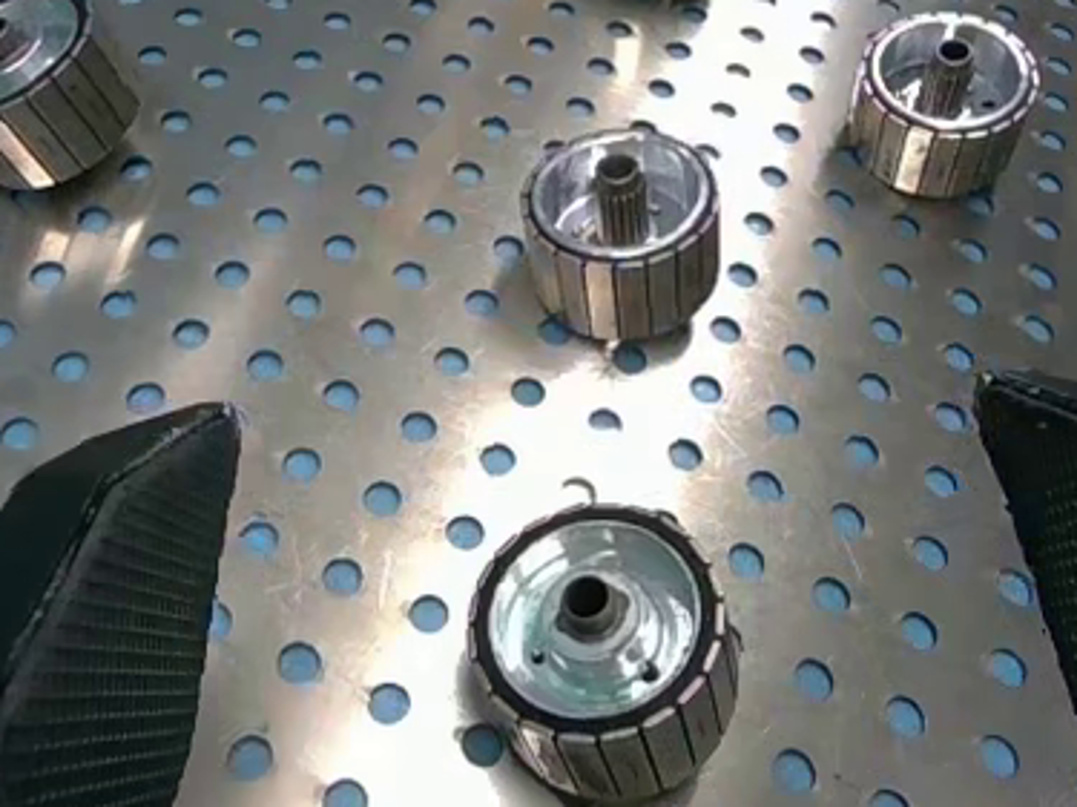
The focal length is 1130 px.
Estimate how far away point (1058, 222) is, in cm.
27.9
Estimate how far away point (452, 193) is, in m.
0.263
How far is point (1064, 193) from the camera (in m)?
0.285
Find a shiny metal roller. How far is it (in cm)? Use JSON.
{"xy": [598, 627], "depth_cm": 17.9}
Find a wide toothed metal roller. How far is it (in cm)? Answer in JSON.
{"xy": [24, 81], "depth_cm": 23.7}
